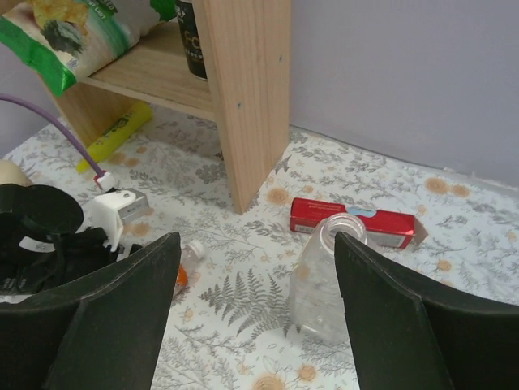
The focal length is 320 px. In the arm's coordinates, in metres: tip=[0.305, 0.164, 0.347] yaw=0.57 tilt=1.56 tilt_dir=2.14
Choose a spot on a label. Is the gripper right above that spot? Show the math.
Label: at (27, 243)
Where the gripper would land: (276, 379)
Gap right in the picture ≈ -0.224 m
Gap up in the picture ≈ 0.076 m
Picture right, in the arm's axes = (cos(yaw), sin(yaw)) = (cos(0.57), sin(0.57)) = (0.842, 0.540)
Picture up, in the arm's axes = (-sin(yaw), cos(yaw)) = (-0.540, 0.842)
Move = gap right × picture right + gap up × picture up = -0.224 × (0.842, 0.540) + 0.076 × (-0.540, 0.842) = (-0.230, -0.057) m
New position = tip + move = (0.305, 0.164) + (-0.230, -0.057) = (0.075, 0.107) m
Length of the move = √((-0.230)² + (-0.057)²) = 0.237 m
Lined up (within 0.02 m)? 0.237 ≥ 0.02, so no
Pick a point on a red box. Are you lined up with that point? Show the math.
Red box: at (392, 229)
Where the gripper would land: (276, 379)
Gap right in the picture ≈ 0.180 m
Gap up in the picture ≈ 0.186 m
Picture right, in the arm's axes = (cos(yaw), sin(yaw)) = (cos(0.57), sin(0.57)) = (0.842, 0.540)
Picture up, in the arm's axes = (-sin(yaw), cos(yaw)) = (-0.540, 0.842)
Move = gap right × picture right + gap up × picture up = 0.180 × (0.842, 0.540) + 0.186 × (-0.540, 0.842) = (0.051, 0.254) m
New position = tip + move = (0.305, 0.164) + (0.051, 0.254) = (0.356, 0.418) m
Length of the move = √(0.051² + 0.254²) = 0.259 m
Lined up (within 0.02 m)? 0.259 ≥ 0.02, so no
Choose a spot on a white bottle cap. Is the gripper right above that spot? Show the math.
White bottle cap: at (195, 245)
Where the gripper would land: (276, 379)
Gap right in the picture ≈ -0.124 m
Gap up in the picture ≈ 0.191 m
Picture right, in the arm's axes = (cos(yaw), sin(yaw)) = (cos(0.57), sin(0.57)) = (0.842, 0.540)
Picture up, in the arm's axes = (-sin(yaw), cos(yaw)) = (-0.540, 0.842)
Move = gap right × picture right + gap up × picture up = -0.124 × (0.842, 0.540) + 0.191 × (-0.540, 0.842) = (-0.208, 0.094) m
New position = tip + move = (0.305, 0.164) + (-0.208, 0.094) = (0.097, 0.258) m
Length of the move = √((-0.208)² + 0.094²) = 0.228 m
Lined up (within 0.02 m)? 0.228 ≥ 0.02, so no
